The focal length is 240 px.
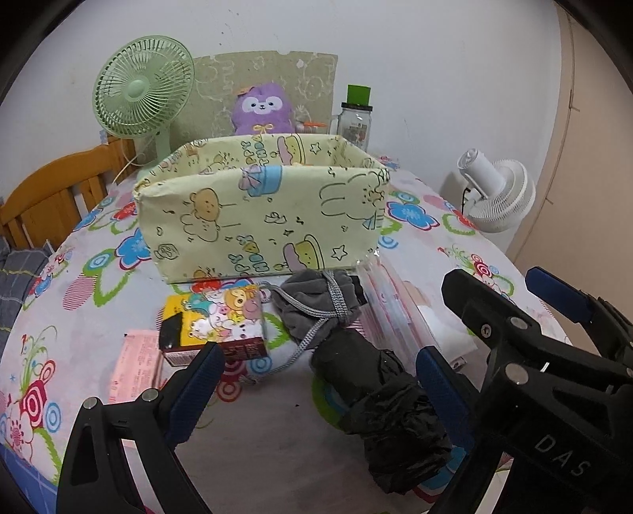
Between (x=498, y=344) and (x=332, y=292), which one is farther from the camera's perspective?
(x=332, y=292)

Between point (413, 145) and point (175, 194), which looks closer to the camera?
point (175, 194)

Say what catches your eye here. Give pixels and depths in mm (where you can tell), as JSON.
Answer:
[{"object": "purple plush toy", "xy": [260, 109], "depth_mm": 433}, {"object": "small cartoon-print carton", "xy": [221, 316], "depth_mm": 151}, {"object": "pink paper", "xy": [136, 367], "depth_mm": 125}, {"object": "yellow-green cartoon-print fabric box", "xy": [260, 213], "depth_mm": 164}, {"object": "folded black umbrella", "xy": [380, 391], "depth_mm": 109}, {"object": "green desk fan", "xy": [142, 95]}]

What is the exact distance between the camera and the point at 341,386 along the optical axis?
0.12 metres

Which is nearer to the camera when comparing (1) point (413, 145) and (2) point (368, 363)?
(2) point (368, 363)

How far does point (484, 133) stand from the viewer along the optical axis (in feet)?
2.07

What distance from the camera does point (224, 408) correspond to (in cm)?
12.6

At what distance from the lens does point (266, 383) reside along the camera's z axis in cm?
14.3

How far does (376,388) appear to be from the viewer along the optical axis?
0.374ft

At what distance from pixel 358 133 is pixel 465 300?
1.678 ft

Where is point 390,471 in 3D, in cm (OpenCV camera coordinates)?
(3.4, 9.4, 8.5)

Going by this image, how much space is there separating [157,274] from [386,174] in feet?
0.75

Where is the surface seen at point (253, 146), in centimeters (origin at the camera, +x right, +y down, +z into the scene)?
(-7.9, -15.6, 25.6)

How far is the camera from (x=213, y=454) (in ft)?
0.34

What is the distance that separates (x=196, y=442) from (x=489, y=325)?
0.16m

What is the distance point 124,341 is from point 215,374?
0.11m

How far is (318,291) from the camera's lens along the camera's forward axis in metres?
0.16

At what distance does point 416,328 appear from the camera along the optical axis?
151 millimetres
